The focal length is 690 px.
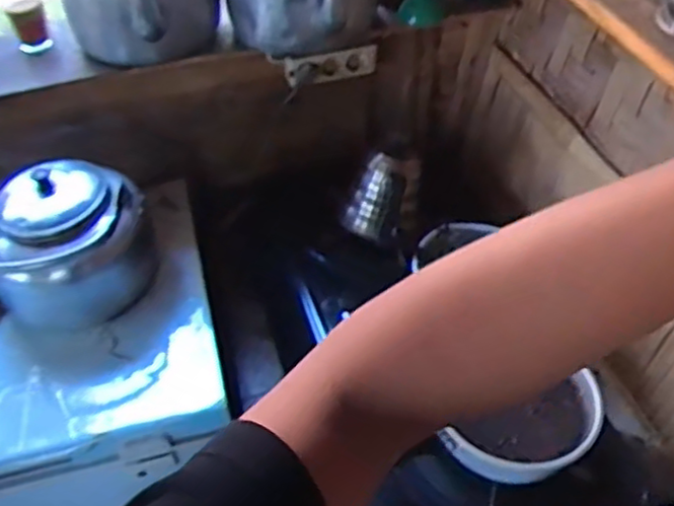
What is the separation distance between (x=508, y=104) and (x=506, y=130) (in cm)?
4.6

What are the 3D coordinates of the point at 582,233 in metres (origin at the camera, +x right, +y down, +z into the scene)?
(0.094, -0.007, 0.271)

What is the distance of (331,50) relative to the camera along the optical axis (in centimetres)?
114.0

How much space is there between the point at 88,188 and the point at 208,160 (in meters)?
0.32

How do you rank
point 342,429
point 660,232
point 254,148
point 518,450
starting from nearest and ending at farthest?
point 660,232 → point 342,429 → point 518,450 → point 254,148

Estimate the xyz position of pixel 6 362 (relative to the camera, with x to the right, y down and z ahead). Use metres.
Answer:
(-0.498, 0.165, 1.017)

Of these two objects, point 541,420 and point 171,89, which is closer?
point 541,420

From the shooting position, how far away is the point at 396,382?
0.993 feet

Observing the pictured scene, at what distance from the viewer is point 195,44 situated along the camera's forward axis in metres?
1.11

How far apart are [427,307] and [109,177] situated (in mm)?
800

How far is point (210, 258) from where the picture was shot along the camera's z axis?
4.472ft

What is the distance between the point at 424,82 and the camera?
4.441 ft

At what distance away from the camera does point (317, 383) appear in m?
0.33

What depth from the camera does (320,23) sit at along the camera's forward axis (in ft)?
3.30

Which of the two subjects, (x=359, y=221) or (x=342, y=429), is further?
(x=359, y=221)

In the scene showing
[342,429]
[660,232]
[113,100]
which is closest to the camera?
[660,232]

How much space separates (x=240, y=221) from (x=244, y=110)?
0.23 meters

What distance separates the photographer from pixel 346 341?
333 mm

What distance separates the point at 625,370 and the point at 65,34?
1012 millimetres

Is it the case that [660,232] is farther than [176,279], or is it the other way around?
[176,279]

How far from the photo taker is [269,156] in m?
1.31

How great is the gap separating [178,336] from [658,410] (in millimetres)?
724

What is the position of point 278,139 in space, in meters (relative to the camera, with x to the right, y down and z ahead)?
(-0.110, -0.213, 1.292)
